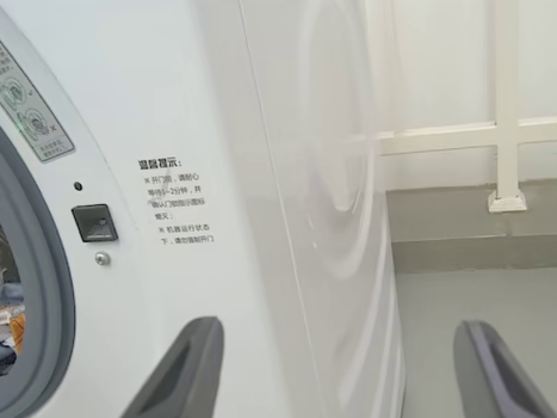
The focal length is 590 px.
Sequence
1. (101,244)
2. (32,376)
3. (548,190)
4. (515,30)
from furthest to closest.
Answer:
(548,190)
(515,30)
(32,376)
(101,244)

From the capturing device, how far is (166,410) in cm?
8.2

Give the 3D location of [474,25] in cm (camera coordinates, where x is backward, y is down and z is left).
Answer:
(-112.9, -34.2, -36.6)

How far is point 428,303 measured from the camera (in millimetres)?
1055

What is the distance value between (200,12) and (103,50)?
48mm

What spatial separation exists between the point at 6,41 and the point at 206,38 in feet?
0.367

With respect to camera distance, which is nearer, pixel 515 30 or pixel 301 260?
pixel 301 260

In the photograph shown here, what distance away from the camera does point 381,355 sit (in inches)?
25.41

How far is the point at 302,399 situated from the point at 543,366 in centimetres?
62.8

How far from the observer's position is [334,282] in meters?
0.447

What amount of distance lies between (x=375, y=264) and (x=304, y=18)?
1.029 ft

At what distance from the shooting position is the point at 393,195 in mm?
1370

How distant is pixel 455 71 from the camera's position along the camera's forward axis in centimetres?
117.1

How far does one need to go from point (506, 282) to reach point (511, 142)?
28.0 centimetres

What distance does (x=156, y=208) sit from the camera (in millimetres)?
303

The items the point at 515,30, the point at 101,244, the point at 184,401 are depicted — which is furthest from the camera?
the point at 515,30

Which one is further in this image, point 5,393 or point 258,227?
point 5,393

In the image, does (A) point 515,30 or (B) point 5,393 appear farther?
(A) point 515,30

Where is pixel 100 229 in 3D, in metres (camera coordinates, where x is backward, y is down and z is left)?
(-0.340, 0.013, 0.101)

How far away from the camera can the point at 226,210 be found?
0.963ft

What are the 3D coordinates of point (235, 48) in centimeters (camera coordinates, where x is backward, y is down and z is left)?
(-29.7, -7.6, 2.1)

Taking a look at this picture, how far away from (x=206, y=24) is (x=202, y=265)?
0.117 m

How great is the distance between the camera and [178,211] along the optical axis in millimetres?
301
